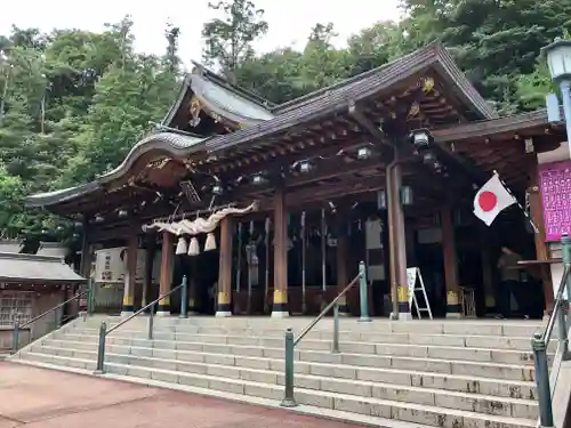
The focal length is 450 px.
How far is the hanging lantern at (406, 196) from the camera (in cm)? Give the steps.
Endpoints: (406, 185), (407, 205)
Real size ≈ 36.7 cm
Size in pixels = √((407 − 406)² + (205 − 185)²) = 20 px
Depth = focal length × real size / size in pixels = 450 × 36.7 / 20 = 825.8 cm
